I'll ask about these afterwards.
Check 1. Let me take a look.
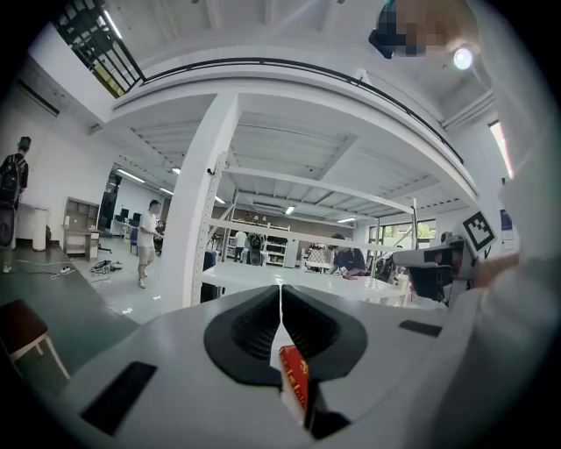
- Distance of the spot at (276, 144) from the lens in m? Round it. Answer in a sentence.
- From the lens, the spot at (276, 144) is about 2.0 m away.
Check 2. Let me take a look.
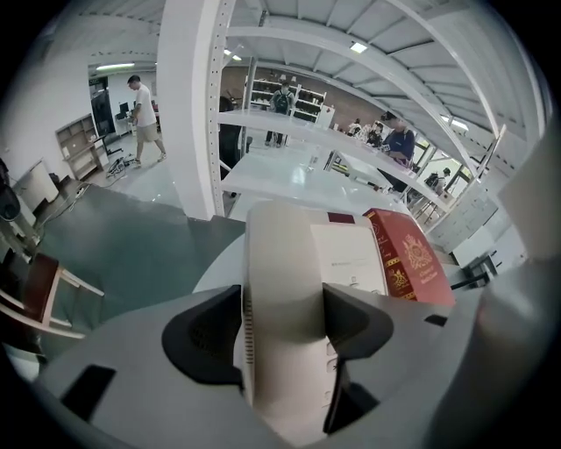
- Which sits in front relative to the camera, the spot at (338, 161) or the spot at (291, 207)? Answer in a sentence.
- Between the spot at (338, 161) and the spot at (291, 207), the lens is nearest to the spot at (291, 207).
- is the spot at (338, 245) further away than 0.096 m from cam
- yes
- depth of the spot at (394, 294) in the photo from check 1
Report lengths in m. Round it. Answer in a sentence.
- From the lens, the spot at (394, 294) in the photo from check 1 is about 0.9 m away.
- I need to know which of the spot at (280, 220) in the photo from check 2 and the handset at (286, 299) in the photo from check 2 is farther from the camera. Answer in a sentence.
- Between the spot at (280, 220) in the photo from check 2 and the handset at (286, 299) in the photo from check 2, the more distant from the lens is the spot at (280, 220) in the photo from check 2.
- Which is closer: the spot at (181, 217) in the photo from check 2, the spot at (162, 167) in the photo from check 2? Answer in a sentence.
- Of the spot at (181, 217) in the photo from check 2 and the spot at (162, 167) in the photo from check 2, the one in front from the camera's view is the spot at (181, 217) in the photo from check 2.
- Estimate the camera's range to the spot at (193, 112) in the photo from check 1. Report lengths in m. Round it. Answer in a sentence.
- The distance from the camera to the spot at (193, 112) in the photo from check 1 is 1.4 m.
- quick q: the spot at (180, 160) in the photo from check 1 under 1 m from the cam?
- no
